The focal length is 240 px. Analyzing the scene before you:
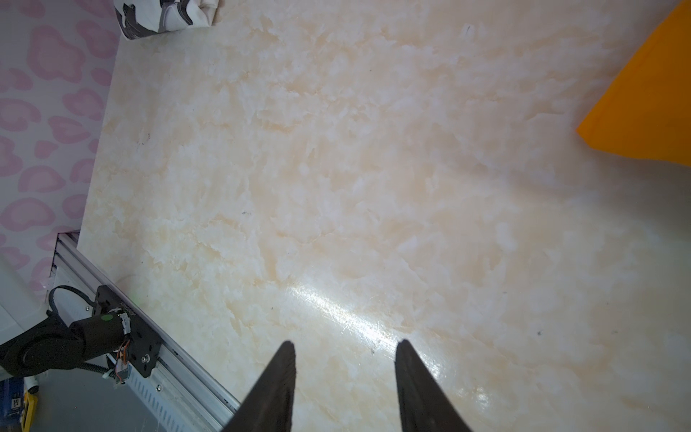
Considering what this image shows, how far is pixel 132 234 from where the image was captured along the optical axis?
1.469 ft

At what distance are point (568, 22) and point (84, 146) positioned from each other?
83.4 cm

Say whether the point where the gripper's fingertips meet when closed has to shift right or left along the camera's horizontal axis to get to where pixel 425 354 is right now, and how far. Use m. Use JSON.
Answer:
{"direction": "right", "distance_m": 0.084}

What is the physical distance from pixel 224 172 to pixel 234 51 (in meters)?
0.169

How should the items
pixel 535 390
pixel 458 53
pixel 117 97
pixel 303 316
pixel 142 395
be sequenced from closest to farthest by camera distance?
pixel 535 390 < pixel 458 53 < pixel 303 316 < pixel 142 395 < pixel 117 97

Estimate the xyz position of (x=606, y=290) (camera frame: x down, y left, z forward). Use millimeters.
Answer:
(56, -210, 193)

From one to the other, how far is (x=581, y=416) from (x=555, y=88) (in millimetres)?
257

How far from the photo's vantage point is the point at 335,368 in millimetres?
282

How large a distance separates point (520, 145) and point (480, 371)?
198 mm

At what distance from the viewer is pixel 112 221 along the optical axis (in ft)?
1.560

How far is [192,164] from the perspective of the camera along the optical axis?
0.389 metres

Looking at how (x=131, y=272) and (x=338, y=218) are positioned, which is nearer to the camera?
(x=338, y=218)

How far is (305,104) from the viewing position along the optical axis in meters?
0.307

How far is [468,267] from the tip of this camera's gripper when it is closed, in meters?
0.183

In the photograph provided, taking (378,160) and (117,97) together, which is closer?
(378,160)

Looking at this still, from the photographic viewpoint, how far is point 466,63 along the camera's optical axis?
0.237m

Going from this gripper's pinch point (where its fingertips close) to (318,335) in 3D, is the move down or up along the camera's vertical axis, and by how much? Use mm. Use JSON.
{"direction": "down", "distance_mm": 85}

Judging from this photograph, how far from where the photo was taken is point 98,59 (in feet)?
1.673

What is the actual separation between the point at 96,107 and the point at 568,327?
858mm

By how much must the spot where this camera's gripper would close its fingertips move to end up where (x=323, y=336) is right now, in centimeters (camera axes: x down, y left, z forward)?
(8.5, 2.3, 19.5)

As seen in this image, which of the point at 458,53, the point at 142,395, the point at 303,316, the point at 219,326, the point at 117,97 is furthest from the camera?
the point at 117,97

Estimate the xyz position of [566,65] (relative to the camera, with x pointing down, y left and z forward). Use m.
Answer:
(-0.120, -0.190, 0.207)

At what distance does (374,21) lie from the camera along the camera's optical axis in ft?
0.901

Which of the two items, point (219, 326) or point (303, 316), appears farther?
point (219, 326)

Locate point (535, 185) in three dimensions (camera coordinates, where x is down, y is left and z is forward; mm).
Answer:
(-25, -169, 213)

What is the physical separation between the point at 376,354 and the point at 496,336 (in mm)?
118

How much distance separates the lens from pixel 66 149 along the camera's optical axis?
0.514 metres
